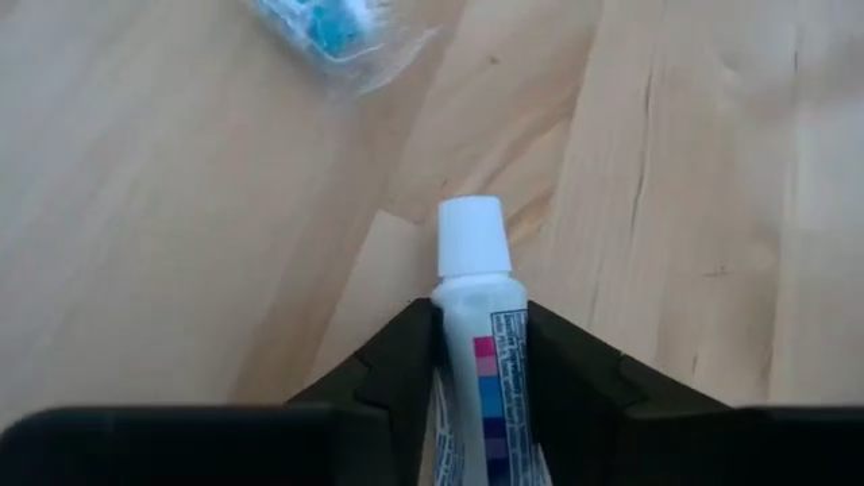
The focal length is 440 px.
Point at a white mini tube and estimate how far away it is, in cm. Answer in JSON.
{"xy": [481, 299], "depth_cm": 9.1}
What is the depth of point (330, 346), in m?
0.102
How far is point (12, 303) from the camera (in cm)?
8.5
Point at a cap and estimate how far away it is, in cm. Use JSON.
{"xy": [473, 234], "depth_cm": 9.8}
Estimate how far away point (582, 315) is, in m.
0.125
